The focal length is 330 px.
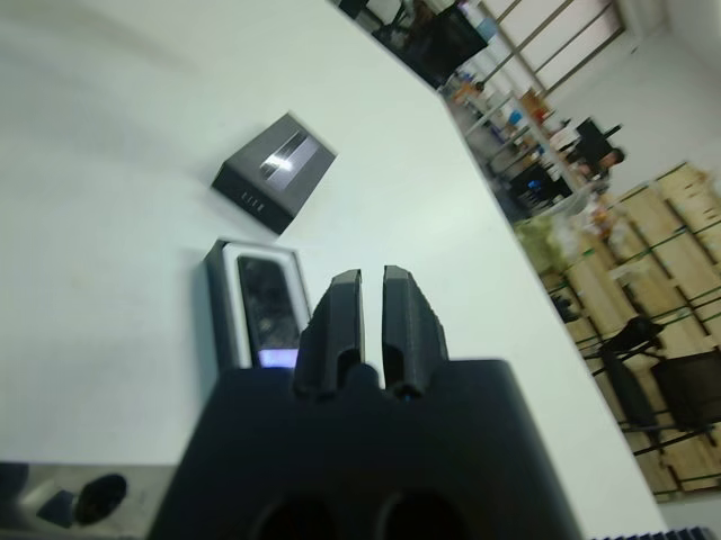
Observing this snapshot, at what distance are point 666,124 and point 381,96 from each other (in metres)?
4.378

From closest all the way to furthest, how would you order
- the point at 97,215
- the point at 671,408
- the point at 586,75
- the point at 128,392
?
the point at 128,392
the point at 97,215
the point at 671,408
the point at 586,75

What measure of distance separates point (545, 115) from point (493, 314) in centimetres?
387.4

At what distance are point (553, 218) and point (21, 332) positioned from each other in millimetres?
2655

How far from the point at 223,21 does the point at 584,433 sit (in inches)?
24.30

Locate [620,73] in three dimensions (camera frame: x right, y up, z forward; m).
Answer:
(2.966, 2.582, 3.921)

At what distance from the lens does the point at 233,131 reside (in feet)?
0.853

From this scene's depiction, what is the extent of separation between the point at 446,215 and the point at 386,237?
0.171 meters

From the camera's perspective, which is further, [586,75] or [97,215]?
[586,75]

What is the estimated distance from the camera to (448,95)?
3936 millimetres

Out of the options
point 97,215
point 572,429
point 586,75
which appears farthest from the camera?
point 586,75

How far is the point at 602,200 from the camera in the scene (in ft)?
9.160

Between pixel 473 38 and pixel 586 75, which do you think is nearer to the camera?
pixel 473 38

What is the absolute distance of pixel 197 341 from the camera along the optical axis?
164 mm

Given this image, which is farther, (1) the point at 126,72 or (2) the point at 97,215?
(1) the point at 126,72

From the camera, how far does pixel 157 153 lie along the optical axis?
20.2 cm

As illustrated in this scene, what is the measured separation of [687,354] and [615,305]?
512 mm

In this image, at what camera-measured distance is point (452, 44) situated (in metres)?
1.977

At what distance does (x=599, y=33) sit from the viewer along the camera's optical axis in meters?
4.087

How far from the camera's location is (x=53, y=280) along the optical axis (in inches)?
5.37

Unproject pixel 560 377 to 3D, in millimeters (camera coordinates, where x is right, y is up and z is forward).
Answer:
(255, -120, 452)

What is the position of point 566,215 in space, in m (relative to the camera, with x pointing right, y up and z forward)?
(1.348, 0.512, 2.324)

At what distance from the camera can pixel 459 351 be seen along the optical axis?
31.7 cm
